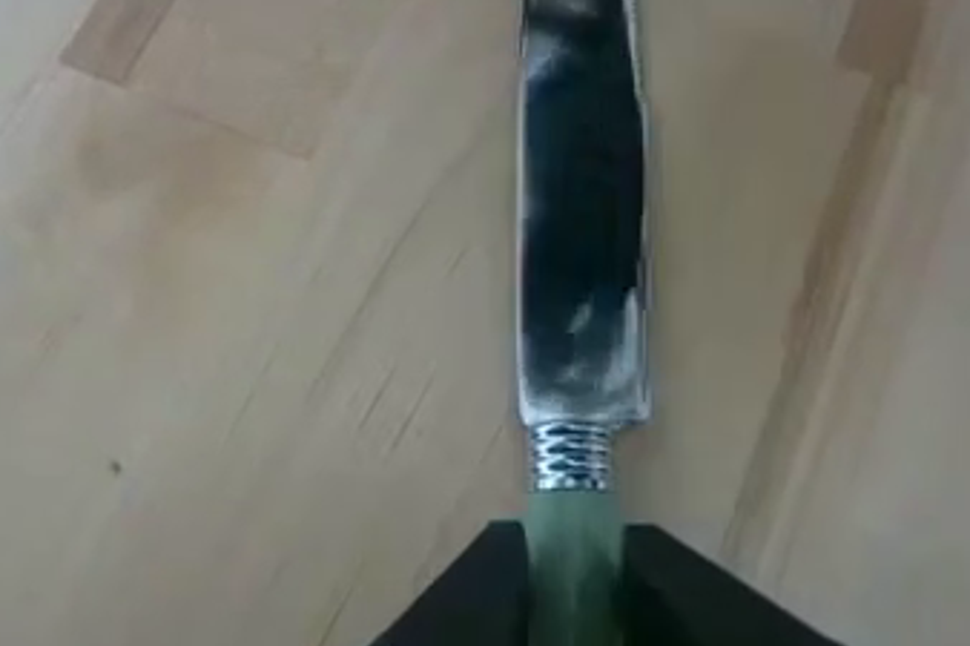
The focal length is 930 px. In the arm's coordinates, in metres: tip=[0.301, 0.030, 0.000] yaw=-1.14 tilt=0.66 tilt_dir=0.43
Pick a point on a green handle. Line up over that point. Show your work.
Green handle: pixel (572, 590)
Spot straight below the gripper: (576, 561)
Gap right in the image ≈ 0.000 m
Gap up in the image ≈ -0.003 m
Image right, in the arm's axes = (cos(yaw), sin(yaw)) = (cos(-1.14), sin(-1.14)) = (0.418, -0.909)
Image up, in the arm's axes = (-sin(yaw), cos(yaw)) = (0.909, 0.418)
Move = gap right × image right + gap up × image up = 0.000 × (0.418, -0.909) + (-0.003) × (0.909, 0.418) = (-0.003, -0.001) m
New position = tip + move = (0.301, 0.030) + (-0.003, -0.001) = (0.298, 0.029) m
Length of the move = √((-0.003)² + (-0.001)²) = 0.003 m
Already lined up (within 0.02 m)? 0.003 < 0.02, so yes
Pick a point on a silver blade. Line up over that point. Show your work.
Silver blade: pixel (586, 305)
Spot straight below the gripper: (576, 561)
Gap right in the image ≈ 0.003 m
Gap up in the image ≈ 0.032 m
Image right, in the arm's axes = (cos(yaw), sin(yaw)) = (cos(-1.14), sin(-1.14)) = (0.418, -0.909)
Image up, in the arm's axes = (-sin(yaw), cos(yaw)) = (0.909, 0.418)
Move = gap right × image right + gap up × image up = 0.003 × (0.418, -0.909) + 0.032 × (0.909, 0.418) = (0.030, 0.011) m
New position = tip + move = (0.301, 0.030) + (0.030, 0.011) = (0.331, 0.041) m
Length of the move = √(0.030² + 0.011²) = 0.032 m
Already lined up (within 0.02 m)? 0.032 ≥ 0.02, so no
